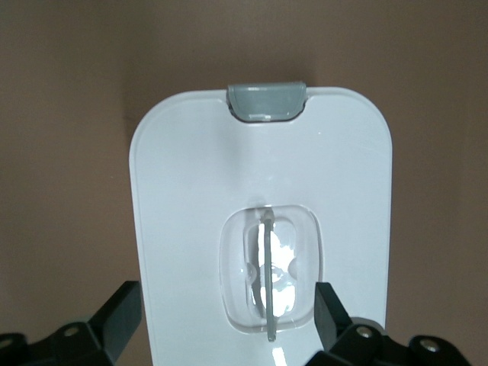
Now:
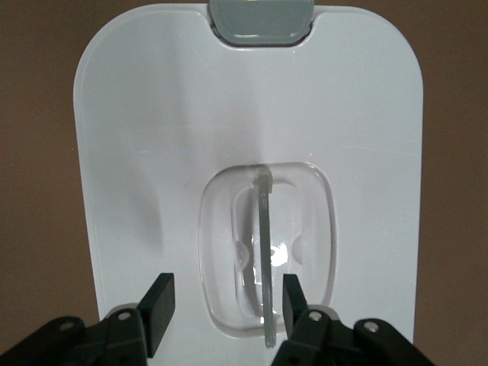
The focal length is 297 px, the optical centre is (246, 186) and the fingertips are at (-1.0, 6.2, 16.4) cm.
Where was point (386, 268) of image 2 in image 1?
[362, 281]
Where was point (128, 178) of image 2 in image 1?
[169, 218]
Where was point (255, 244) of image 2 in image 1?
[261, 265]
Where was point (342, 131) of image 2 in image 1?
[328, 181]
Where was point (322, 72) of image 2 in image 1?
[312, 139]
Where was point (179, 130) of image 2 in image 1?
[206, 184]
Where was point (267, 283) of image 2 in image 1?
[269, 293]
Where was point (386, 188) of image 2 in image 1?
[362, 222]
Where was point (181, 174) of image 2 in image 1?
[206, 215]
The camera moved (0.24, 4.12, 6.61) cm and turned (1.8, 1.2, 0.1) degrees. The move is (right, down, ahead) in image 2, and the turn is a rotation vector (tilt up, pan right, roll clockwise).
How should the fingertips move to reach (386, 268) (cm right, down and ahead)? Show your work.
Match in image 1: (362, 281)
Lens distortion: small
Without the rotation = (362, 281) rotated by (-1.8, -1.2, -0.1) degrees = (356, 290)
Disparity in x = 356 - 386 = -30 px
Pixels from centre = 356 - 246 = 110 px
Depth = (focal length * move right - pixels from centre * move ahead) / disparity = (297 * 0.24 - 110 * 6.61) / (-30) = (71.28 - 727.1) / (-30) = -655.82 / (-30) = 21.9 cm
Right of the camera ≈ 10.5 cm
Down from the camera ≈ 6.2 cm
From the fingertips = (right, down, depth) - fingertips = (10.5, 6.2, 21.9) - (-1.0, 6.2, 16.4) = (11.5, 0.0, 5.5) cm
Would closing now pinch that exact spot? no
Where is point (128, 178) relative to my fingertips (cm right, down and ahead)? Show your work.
Match in image 1: (169, 218)
Lens distortion: small
Without the rotation = (169, 218) rotated by (-1.8, -1.2, -0.1) degrees = (162, 228)
Disparity in y = 228 - 178 = 50 px
Pixels from centre = 228 - 186 = 42 px
Depth = (focal length * move down - pixels from centre * move ahead) / disparity = (297 * 4.12 - 42 * 6.61) / 50 = (1223.64 - 277.62) / 50 = 946.02 / 50 = 18.9 cm
Right of the camera = (x - centre x) * depth / focal length = (128 - 246) * 18.9 / 297 = -7.5 cm
Down from the camera = (y - centre y) * depth / focal length = (178 - 186) * 18.9 / 297 = -0.5 cm
From the fingertips = (right, down, depth) - fingertips = (-7.5, -0.5, 18.9) - (-1.0, 6.2, 16.4) = (-6.5, -6.7, 2.5) cm
Would closing now pinch that exact spot? no
